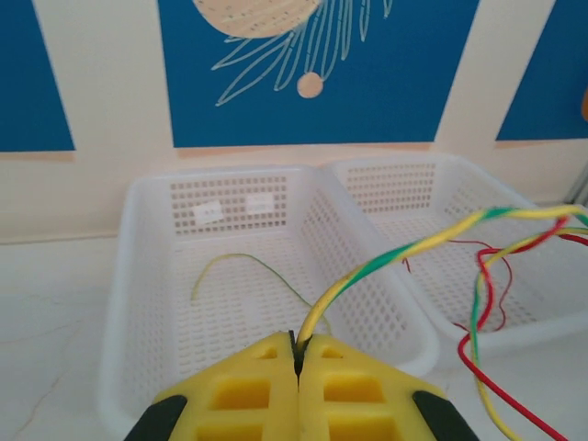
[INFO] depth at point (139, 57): 0.427 meters
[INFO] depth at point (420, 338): 0.304 meters
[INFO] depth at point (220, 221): 0.527 meters
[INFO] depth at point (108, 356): 0.261 meters
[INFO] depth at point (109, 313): 0.293 meters
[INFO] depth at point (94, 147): 0.474 meters
